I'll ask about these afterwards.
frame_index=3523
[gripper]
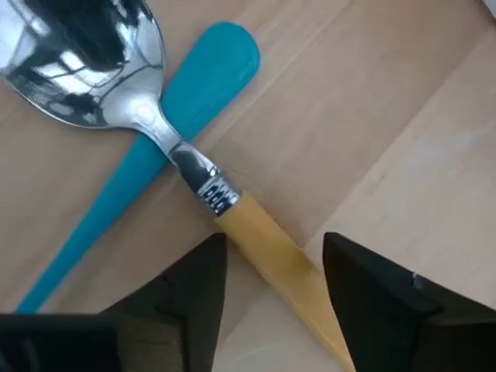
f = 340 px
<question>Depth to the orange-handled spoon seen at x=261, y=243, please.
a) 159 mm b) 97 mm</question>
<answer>b</answer>
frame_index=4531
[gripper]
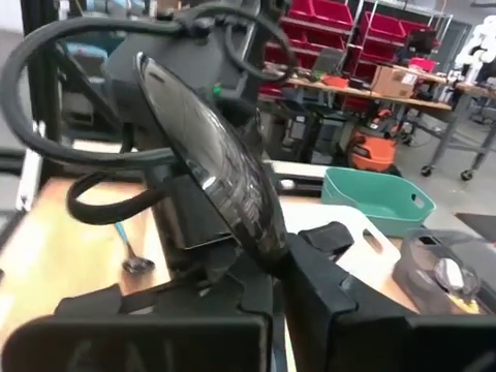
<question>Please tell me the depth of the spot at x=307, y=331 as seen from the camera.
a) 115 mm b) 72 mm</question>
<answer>b</answer>
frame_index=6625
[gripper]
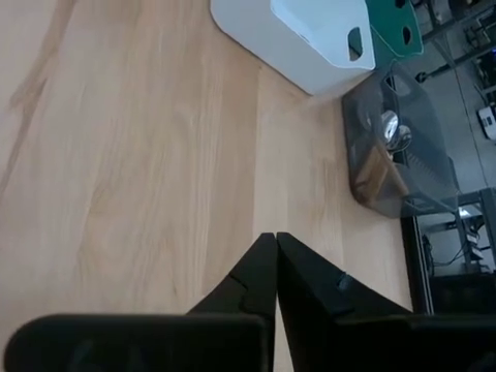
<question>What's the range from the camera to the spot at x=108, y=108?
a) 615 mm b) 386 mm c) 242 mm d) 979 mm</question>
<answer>c</answer>
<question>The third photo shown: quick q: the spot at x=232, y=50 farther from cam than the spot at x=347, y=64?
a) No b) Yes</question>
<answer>a</answer>
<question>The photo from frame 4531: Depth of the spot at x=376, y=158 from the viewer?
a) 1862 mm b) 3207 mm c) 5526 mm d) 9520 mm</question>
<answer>b</answer>
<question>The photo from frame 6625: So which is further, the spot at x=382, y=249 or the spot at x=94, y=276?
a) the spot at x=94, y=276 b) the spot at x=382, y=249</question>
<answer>b</answer>
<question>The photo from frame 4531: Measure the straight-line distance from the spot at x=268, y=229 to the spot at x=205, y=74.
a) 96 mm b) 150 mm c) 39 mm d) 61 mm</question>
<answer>b</answer>
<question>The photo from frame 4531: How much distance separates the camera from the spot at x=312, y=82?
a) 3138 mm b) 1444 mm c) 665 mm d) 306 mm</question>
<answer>a</answer>
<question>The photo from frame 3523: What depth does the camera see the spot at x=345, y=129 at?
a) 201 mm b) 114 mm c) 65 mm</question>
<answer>b</answer>
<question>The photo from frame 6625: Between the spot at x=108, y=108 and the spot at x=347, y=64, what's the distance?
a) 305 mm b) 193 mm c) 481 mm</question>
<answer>a</answer>
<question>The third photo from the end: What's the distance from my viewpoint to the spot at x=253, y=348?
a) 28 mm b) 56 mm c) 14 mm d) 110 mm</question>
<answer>d</answer>
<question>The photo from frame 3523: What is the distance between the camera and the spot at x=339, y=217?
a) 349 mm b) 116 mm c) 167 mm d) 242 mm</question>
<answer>b</answer>
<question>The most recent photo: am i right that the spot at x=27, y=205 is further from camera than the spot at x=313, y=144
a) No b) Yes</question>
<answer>a</answer>
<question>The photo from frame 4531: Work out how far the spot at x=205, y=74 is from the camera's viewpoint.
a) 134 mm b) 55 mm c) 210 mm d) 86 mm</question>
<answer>c</answer>
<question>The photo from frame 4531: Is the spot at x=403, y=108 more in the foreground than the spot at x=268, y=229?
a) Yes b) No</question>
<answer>b</answer>
